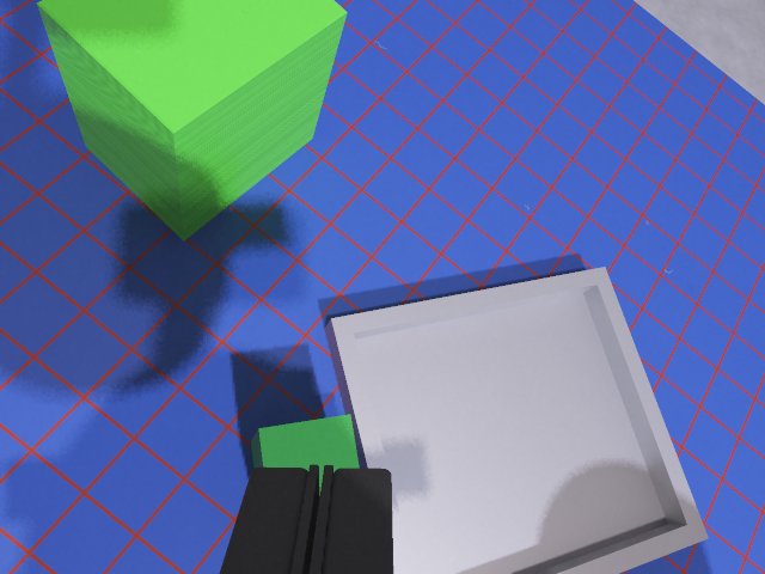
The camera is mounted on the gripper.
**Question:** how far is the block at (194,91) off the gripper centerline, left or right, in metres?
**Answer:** Relative to the jaws, the side-to-side position of the block at (194,91) is 0.043 m to the left.

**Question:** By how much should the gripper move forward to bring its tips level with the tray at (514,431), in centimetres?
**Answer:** The approach-axis offset between the TCP and the tray at (514,431) is 11.8 cm.

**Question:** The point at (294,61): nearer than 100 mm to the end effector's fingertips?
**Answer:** Nope

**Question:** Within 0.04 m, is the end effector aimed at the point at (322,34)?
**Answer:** Nope

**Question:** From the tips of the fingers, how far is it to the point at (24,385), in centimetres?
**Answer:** From the fingertips, the distance to the point at (24,385) comes to 14.8 cm.

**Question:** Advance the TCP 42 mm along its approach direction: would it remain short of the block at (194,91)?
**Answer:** Yep

